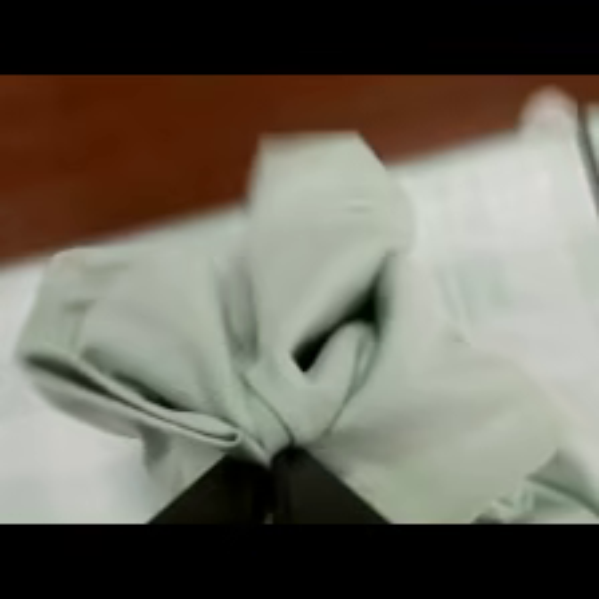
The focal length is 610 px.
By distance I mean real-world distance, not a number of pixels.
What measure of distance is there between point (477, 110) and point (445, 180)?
0.05 meters

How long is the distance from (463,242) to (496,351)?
74mm

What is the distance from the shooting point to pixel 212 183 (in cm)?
39.4

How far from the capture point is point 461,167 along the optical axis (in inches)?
16.02

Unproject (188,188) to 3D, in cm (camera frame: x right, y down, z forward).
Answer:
(-4.6, -9.3, 39.4)

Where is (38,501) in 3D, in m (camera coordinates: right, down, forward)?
(-0.147, 0.112, 0.408)

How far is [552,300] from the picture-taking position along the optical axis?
38.1cm

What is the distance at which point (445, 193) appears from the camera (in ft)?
1.33

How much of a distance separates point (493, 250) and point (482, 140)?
0.250 feet

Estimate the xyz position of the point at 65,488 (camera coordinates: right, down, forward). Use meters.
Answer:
(-0.129, 0.103, 0.406)

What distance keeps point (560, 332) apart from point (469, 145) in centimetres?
13.6

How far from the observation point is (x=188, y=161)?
1.215 feet

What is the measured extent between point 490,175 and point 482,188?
1.1 centimetres

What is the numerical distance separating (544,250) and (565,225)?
21mm

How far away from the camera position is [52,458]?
411 millimetres

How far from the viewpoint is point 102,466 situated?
405 mm

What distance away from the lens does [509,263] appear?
390 mm

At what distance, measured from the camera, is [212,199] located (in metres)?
0.41
